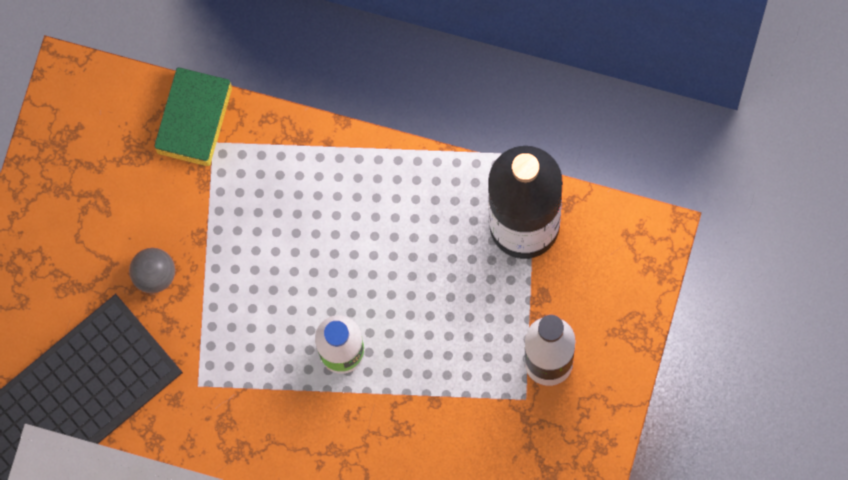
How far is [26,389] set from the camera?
154.08 inches

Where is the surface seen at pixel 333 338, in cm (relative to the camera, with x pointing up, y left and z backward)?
(-11.8, 10.8, -380.2)

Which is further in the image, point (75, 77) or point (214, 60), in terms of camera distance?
point (214, 60)

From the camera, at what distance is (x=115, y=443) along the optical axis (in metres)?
3.911

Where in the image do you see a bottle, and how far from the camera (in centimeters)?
[339, 344], 380.0 centimeters

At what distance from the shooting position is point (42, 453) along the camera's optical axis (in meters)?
3.355

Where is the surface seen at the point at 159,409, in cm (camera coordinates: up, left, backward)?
(-20.9, 32.6, -391.8)

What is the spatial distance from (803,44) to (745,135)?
16.3cm

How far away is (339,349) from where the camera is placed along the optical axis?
3.820 m

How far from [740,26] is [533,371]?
66.2 centimetres

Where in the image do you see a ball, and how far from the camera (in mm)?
(152, 270), 3898 mm

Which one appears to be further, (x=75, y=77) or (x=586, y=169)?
(x=586, y=169)

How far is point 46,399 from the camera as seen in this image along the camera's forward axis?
12.819 ft

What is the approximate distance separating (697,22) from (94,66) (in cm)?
83.4

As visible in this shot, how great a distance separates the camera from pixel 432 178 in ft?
13.023

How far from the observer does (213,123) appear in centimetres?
395.8

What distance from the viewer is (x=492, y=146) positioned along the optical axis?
465.8 cm

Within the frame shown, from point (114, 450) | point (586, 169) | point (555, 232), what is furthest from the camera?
point (586, 169)

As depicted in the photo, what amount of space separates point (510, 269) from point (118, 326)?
490 millimetres
